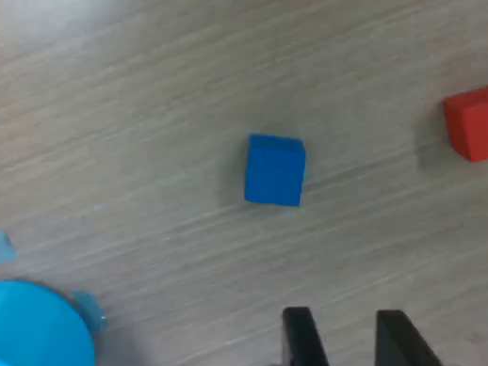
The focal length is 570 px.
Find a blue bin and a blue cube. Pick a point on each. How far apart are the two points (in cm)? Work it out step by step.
Blue bin: pixel (5, 324), depth ≈ 24.9 cm
Blue cube: pixel (277, 157), depth ≈ 25.6 cm
Difference in the image plane ≈ 13.7 cm
Depth difference = 25.6 - 24.9 = 0.7 cm
Straight-line distance = √(difference in the image plane² + depth difference²) = √(13.7² + 0.7²) = 13.7 cm
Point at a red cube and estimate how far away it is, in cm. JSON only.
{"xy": [484, 117], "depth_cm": 24.7}
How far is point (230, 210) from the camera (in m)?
0.287
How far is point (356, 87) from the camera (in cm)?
27.0
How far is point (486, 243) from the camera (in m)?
0.290
